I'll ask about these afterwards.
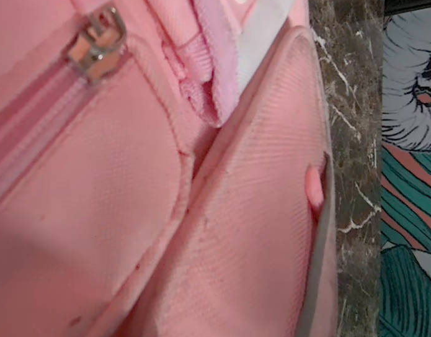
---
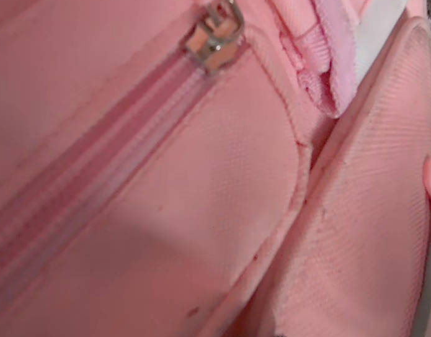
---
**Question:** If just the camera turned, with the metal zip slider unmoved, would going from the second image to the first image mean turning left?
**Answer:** no

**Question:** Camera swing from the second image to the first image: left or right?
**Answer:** right

